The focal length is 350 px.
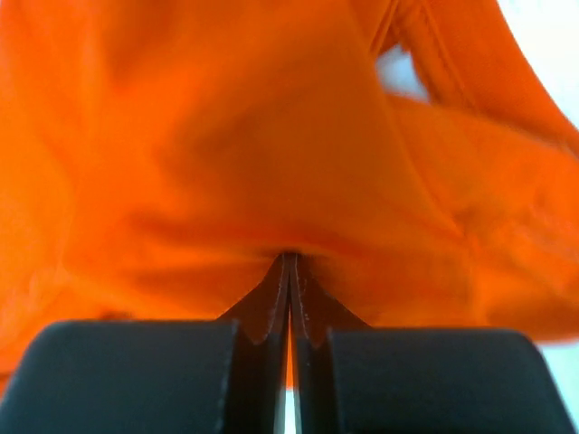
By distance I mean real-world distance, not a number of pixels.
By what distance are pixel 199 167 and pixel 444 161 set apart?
8.8 centimetres

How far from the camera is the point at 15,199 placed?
0.446 feet

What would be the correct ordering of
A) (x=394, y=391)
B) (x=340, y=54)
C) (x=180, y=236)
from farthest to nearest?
(x=180, y=236) → (x=340, y=54) → (x=394, y=391)

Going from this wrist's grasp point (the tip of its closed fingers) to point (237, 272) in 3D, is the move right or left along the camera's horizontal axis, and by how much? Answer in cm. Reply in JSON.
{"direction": "left", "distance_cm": 2.2}

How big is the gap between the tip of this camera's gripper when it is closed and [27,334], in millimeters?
124

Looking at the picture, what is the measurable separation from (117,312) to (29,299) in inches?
1.56

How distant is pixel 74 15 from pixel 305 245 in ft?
0.373

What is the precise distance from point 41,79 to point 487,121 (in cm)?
16.0

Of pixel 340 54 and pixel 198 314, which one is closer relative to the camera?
pixel 340 54

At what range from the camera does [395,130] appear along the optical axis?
0.121 metres

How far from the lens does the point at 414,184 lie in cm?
12.6

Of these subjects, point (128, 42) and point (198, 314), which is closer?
point (128, 42)

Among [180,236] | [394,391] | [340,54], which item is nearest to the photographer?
[394,391]

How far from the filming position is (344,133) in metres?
0.123

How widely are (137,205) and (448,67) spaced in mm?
122

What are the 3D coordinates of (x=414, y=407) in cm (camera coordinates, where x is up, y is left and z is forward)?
(-1.5, -0.9, 2.7)

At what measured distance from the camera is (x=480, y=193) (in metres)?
0.125

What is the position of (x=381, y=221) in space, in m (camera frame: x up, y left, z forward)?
(-0.002, -0.032, 0.131)

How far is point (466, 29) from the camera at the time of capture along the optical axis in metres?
0.110

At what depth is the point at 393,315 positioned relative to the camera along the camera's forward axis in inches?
5.66

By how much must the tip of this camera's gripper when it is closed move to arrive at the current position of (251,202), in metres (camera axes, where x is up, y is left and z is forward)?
(0.022, 0.016, -0.016)

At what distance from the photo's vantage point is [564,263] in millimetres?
130

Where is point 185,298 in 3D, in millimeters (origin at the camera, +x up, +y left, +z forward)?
(-35, 46, 145)

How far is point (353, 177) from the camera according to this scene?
12.7cm

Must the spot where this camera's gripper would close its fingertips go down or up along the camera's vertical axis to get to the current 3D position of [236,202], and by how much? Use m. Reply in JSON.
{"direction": "up", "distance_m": 0.022}

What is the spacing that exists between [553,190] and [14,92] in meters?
0.197
